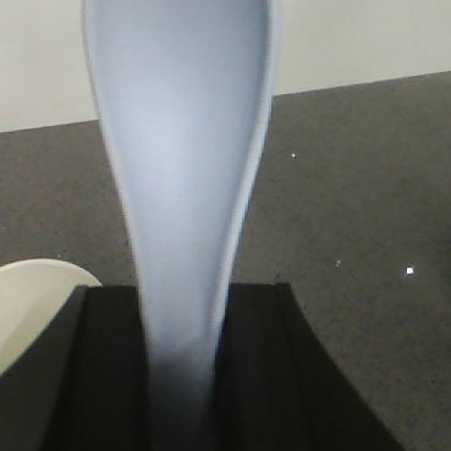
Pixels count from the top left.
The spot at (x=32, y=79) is 5.9 cm above the work surface.
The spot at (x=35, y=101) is 3.2 cm above the work surface.
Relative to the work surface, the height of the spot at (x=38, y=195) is 0.0 cm.
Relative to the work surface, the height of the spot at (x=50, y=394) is 32.1 cm.
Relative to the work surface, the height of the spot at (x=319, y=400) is 31.7 cm.
